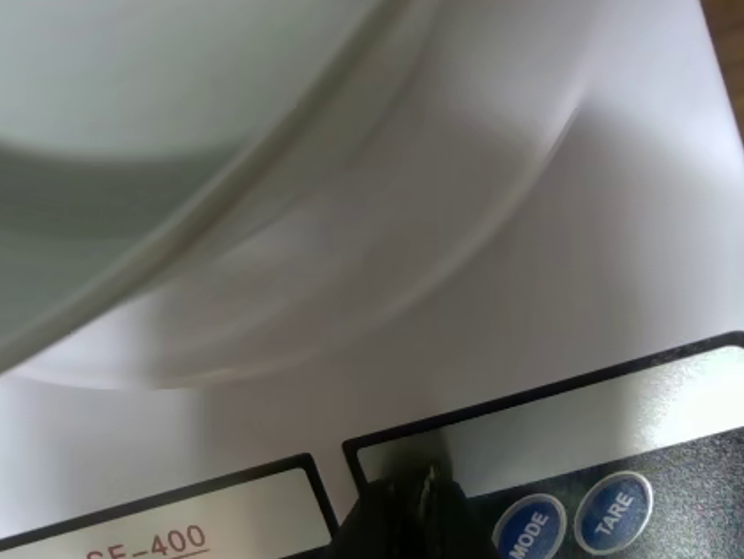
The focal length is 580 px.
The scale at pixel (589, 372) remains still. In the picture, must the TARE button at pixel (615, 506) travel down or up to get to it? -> up
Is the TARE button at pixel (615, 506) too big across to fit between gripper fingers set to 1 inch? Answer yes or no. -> No
